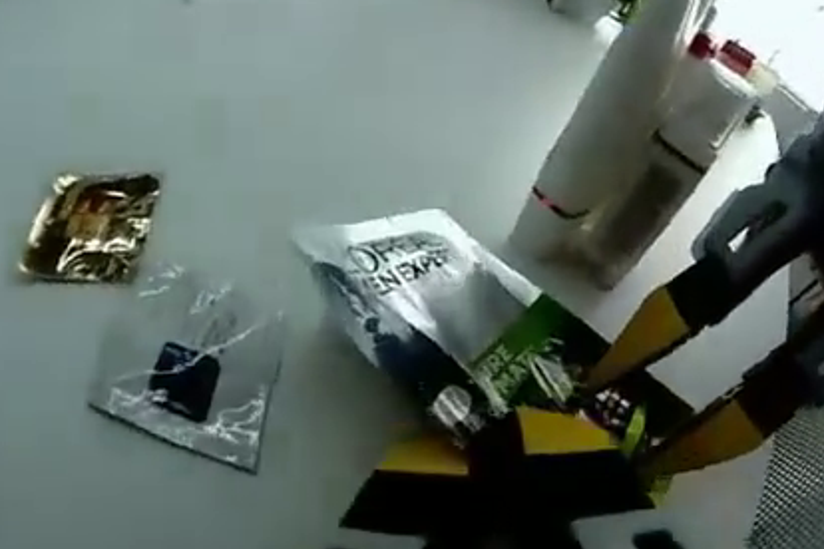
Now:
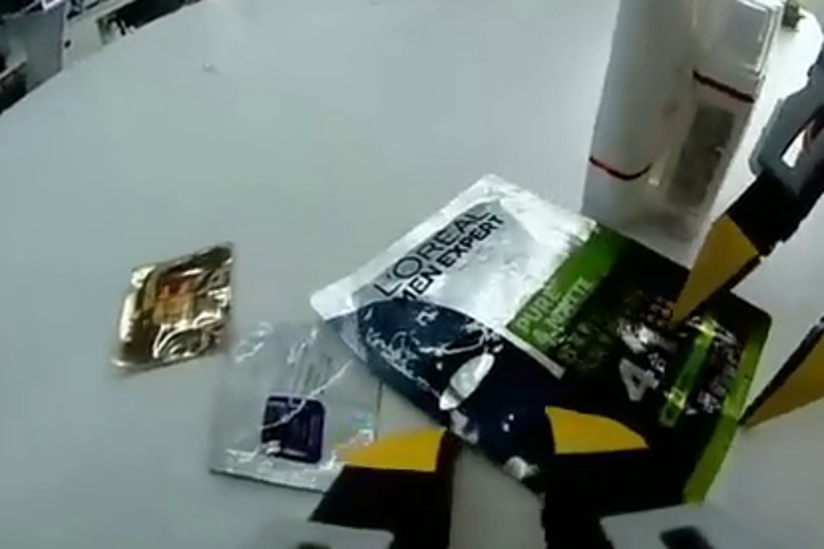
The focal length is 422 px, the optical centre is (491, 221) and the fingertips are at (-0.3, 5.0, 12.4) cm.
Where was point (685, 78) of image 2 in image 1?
[646, 137]
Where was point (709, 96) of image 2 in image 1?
[664, 159]
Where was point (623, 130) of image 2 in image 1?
[575, 171]
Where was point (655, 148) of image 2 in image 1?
[599, 195]
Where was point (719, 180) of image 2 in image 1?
[653, 236]
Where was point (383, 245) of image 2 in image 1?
[316, 224]
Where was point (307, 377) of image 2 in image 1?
[209, 331]
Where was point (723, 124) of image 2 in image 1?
[670, 187]
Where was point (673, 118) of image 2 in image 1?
[624, 171]
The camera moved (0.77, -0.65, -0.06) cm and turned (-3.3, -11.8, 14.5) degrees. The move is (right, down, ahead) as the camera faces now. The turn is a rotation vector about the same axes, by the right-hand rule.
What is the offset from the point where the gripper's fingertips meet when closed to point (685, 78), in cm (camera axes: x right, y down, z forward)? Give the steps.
In image 1: (646, 137)
Lens distortion: too large to triangulate
Depth ≈ 14.8 cm
Right of the camera ≈ 7.7 cm
Down from the camera ≈ -5.7 cm
Offset = (right, down, depth) − fingertips = (7.7, -5.7, 14.8) − (-0.3, 5.0, 12.4) = (8.0, -10.7, 2.4) cm
If I closed now, would that point be between the fingertips? no
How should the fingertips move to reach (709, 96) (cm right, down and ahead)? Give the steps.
In image 1: (664, 159)
Lens distortion: too large to triangulate
Depth ≈ 14.6 cm
Right of the camera ≈ 8.7 cm
Down from the camera ≈ -5.0 cm
Offset = (right, down, depth) − fingertips = (8.7, -5.0, 14.6) − (-0.3, 5.0, 12.4) = (9.0, -10.0, 2.2) cm
If I closed now, would that point be between the fingertips? no
